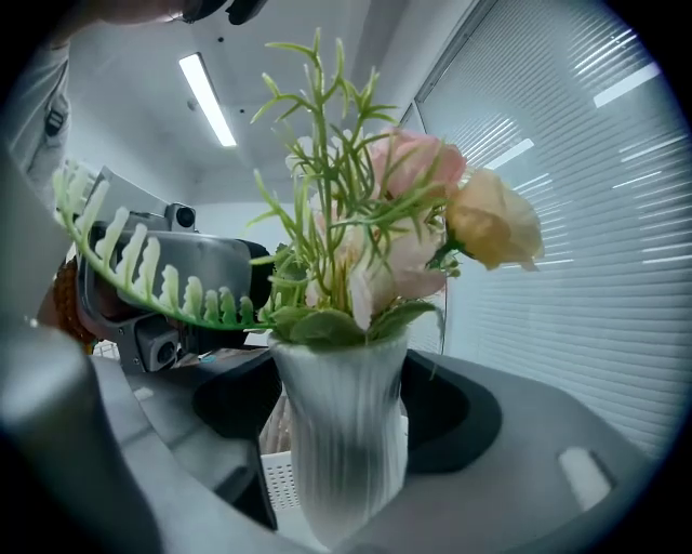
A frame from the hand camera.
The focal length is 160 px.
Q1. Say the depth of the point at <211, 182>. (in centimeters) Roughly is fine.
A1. About 260 cm.

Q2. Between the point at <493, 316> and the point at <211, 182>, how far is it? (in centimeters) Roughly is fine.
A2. Around 451 cm, point to point.

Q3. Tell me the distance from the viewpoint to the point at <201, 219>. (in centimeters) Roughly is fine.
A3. Roughly 256 cm from the viewpoint.

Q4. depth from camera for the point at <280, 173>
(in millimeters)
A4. Maybe 2803 mm.

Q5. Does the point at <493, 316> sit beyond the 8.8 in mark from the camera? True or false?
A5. true

